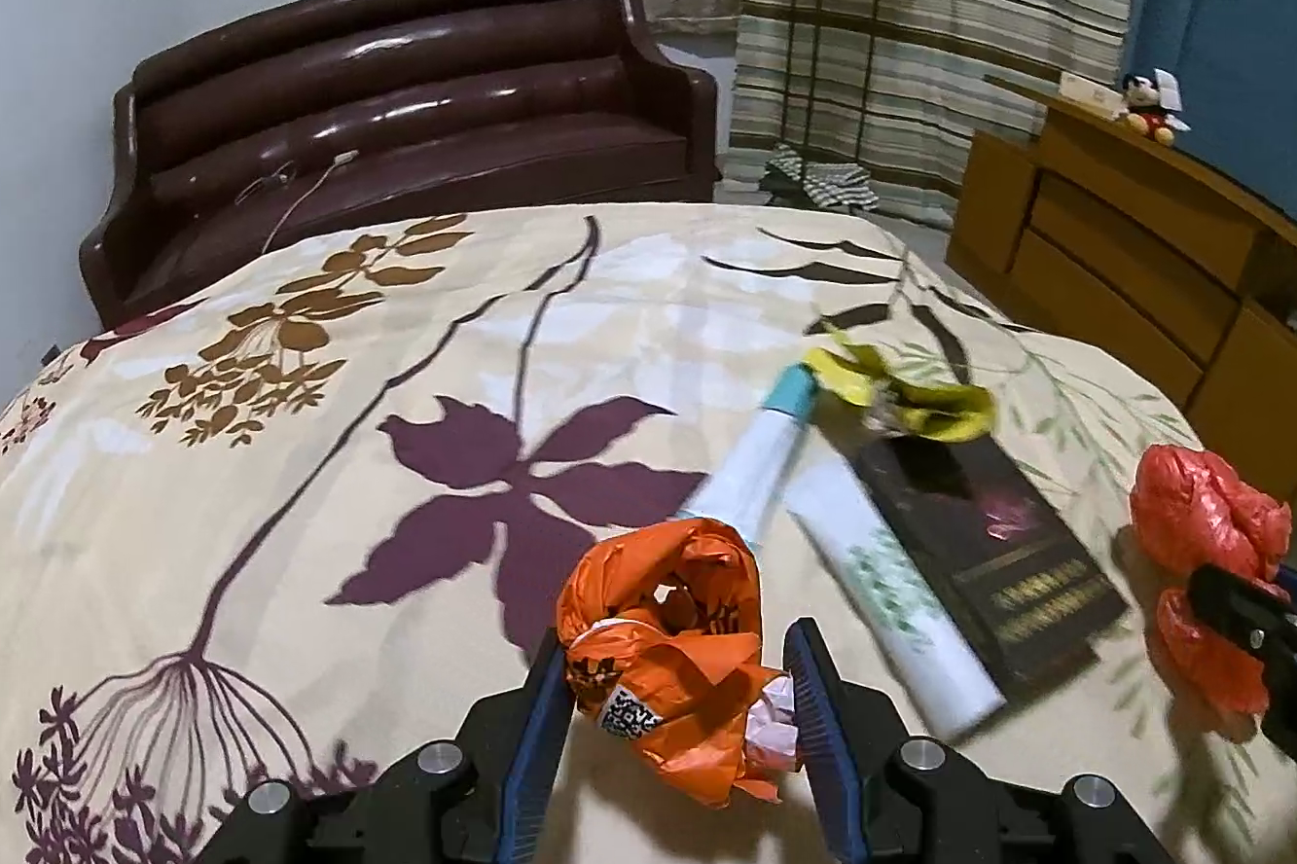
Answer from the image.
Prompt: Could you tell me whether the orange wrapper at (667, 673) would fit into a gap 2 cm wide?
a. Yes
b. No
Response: b.

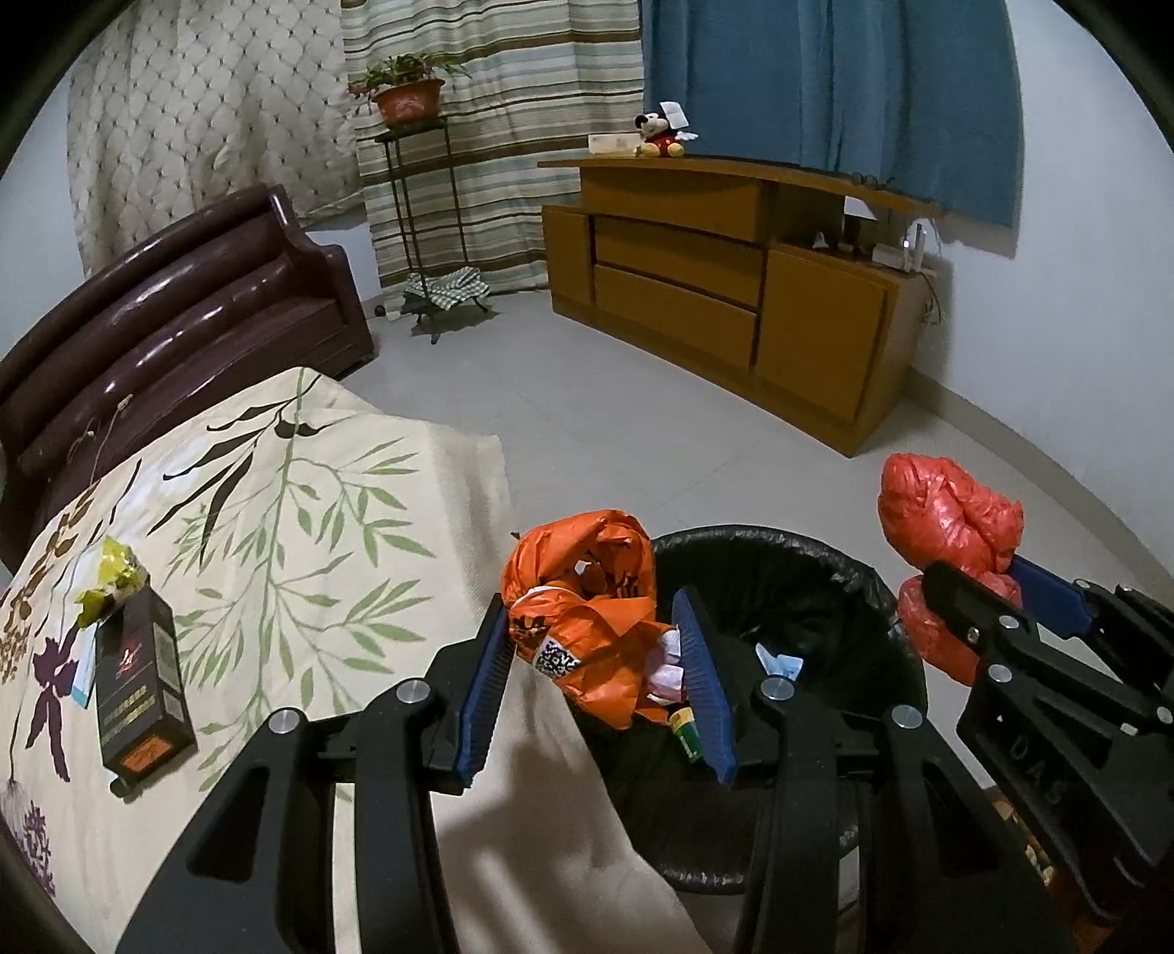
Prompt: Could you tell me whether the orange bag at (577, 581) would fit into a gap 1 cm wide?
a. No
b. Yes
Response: a.

